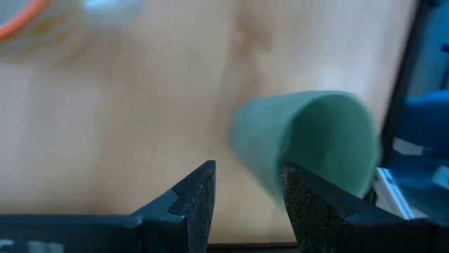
**Question:** Which vertical rule-of-thirds line is the handle at (109, 13) nearer to: left or right?
**Answer:** left

**Question:** If I crop the image to keep only what lies left of the gripper, will the handle at (109, 13) still be in the crop?
**Answer:** yes

